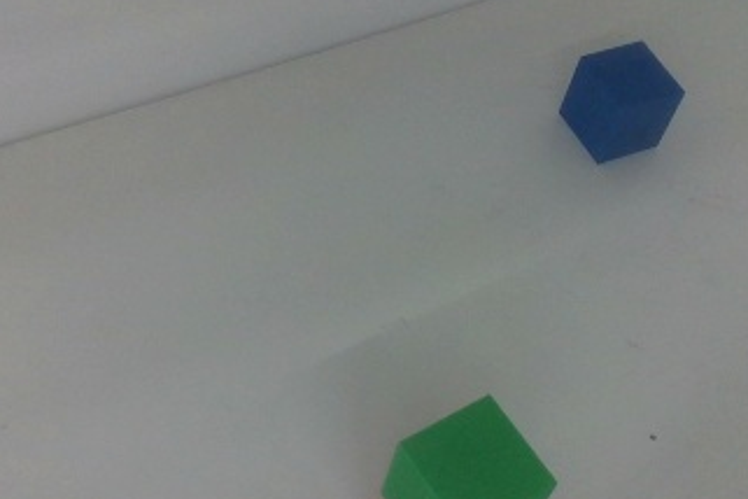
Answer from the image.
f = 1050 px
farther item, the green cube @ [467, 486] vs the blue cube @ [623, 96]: the blue cube
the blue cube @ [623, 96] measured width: 7.0cm
